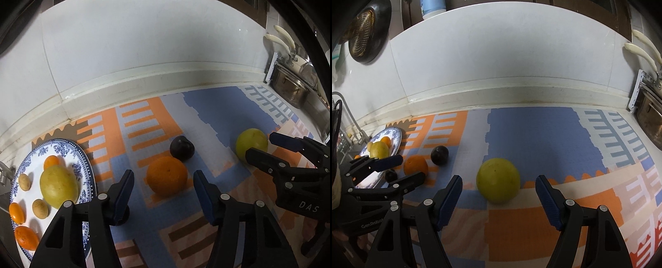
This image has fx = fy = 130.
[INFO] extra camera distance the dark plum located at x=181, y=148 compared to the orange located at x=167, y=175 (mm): 31
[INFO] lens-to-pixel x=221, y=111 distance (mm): 223
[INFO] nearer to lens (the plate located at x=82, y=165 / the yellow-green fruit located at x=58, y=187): yellow-green fruit
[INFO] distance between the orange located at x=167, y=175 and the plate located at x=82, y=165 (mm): 107
